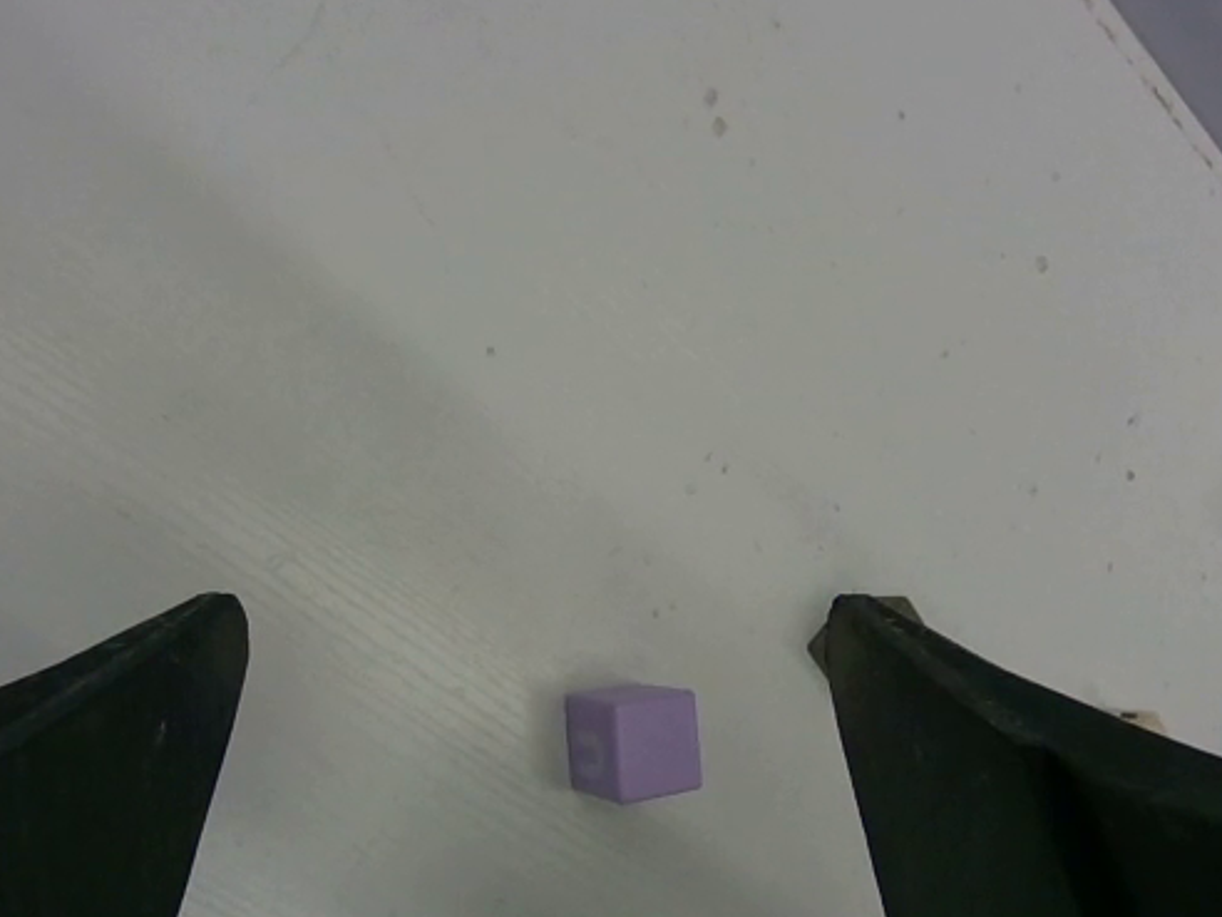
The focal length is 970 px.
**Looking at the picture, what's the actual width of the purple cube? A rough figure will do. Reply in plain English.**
I'd put it at 4 centimeters.

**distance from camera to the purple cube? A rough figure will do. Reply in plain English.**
The depth is 28 centimeters.

